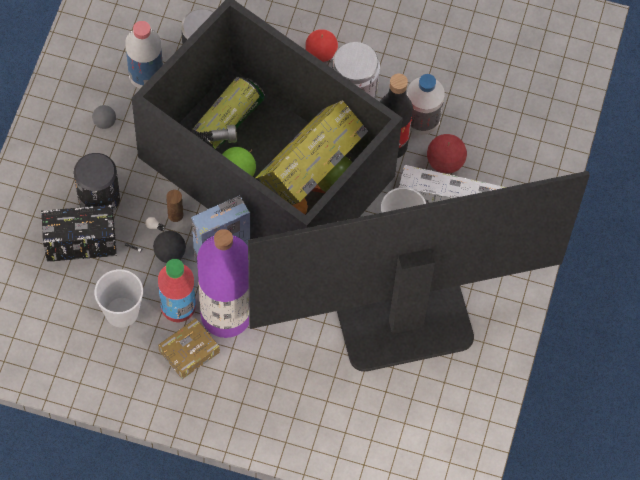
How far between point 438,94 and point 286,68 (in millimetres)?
272

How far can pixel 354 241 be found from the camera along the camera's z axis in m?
3.317

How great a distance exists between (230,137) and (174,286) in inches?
11.91

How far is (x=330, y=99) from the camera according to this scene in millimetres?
3680

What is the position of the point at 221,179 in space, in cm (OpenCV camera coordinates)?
(-16.7, -10.3, 358.9)

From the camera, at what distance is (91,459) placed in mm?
4416

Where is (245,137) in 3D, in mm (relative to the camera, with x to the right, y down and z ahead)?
(-134, -184, 3800)

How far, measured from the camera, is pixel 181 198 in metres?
3.666

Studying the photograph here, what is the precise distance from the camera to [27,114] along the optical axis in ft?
12.505

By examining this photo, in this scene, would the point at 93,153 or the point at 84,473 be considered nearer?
the point at 93,153

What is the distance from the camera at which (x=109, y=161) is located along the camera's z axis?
11.982 feet

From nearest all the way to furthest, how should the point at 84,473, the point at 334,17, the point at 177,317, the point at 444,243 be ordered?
the point at 444,243 → the point at 177,317 → the point at 334,17 → the point at 84,473

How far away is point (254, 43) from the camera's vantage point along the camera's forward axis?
3.715 m

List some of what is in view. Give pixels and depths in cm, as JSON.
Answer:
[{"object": "cylinder", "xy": [174, 205], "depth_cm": 366.8}, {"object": "bolt", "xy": [219, 134], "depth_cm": 366.9}]

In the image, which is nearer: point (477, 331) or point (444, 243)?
point (444, 243)

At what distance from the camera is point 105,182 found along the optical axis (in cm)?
363.5

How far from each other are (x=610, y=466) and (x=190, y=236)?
1.207 metres

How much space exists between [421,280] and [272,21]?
27.60 inches
